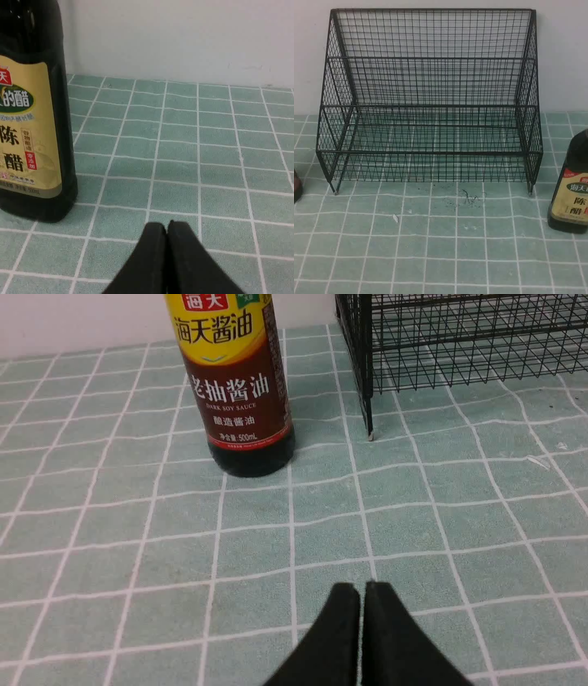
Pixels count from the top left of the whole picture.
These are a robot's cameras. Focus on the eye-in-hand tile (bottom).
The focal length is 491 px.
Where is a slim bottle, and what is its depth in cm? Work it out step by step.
Pixel: (236, 387)
Edges: (192, 388), (284, 373)
Size in the image = √((284 − 192)² + (388 − 373)²) = 93 px
Physical size ≈ 5.9 cm
Distance = focal length × physical size ÷ size in the image = 491 × 5.9 ÷ 93 = 31.1 cm
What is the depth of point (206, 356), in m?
0.284
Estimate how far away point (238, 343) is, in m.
0.282
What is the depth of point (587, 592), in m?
0.267
